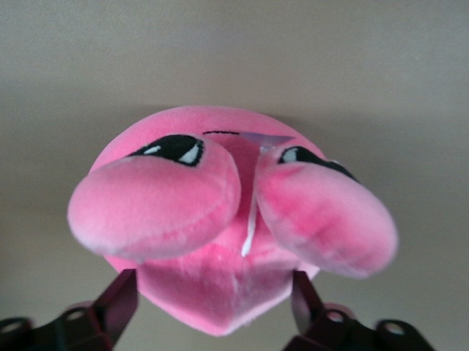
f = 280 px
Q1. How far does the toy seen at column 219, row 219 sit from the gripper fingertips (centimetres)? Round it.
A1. It measures 9 centimetres.

